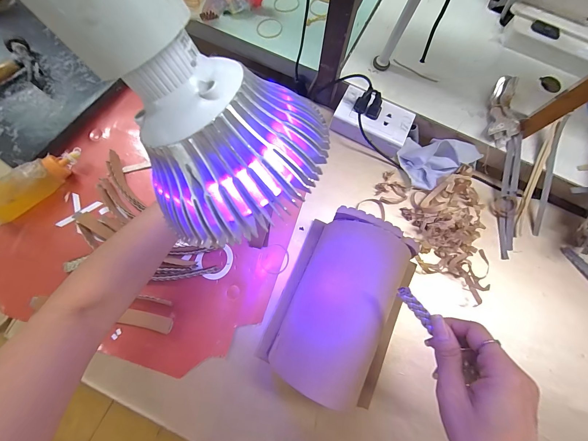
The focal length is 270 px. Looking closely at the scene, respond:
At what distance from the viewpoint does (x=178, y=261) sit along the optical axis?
385 millimetres

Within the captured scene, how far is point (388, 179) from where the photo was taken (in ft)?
1.448

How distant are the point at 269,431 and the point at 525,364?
370 mm

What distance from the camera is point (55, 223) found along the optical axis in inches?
16.06

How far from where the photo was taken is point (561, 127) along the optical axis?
0.416 meters

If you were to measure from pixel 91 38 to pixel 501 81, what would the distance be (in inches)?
22.20

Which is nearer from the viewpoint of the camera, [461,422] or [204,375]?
[461,422]

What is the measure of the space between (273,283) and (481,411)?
0.263 m

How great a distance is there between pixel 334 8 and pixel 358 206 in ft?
0.850

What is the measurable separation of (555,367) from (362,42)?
1.922ft

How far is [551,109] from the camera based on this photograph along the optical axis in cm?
37.8

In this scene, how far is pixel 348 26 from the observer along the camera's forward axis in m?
0.340

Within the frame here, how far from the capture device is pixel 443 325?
0.790 feet

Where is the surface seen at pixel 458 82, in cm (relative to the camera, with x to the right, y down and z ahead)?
(27.8, -23.3, 45.6)

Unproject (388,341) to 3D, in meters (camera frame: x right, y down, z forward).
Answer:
(0.130, 0.167, 0.371)

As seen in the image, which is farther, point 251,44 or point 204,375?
point 251,44

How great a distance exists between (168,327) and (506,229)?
1.699 ft

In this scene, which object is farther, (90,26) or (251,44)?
(251,44)

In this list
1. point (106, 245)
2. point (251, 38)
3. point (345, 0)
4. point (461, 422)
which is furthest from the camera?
point (251, 38)

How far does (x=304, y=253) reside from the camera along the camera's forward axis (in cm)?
39.7

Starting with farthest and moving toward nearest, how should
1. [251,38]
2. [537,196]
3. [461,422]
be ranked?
[251,38]
[537,196]
[461,422]

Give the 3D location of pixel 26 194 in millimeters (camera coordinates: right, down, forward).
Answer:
(-387, -37, 390)

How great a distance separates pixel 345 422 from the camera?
34.9cm
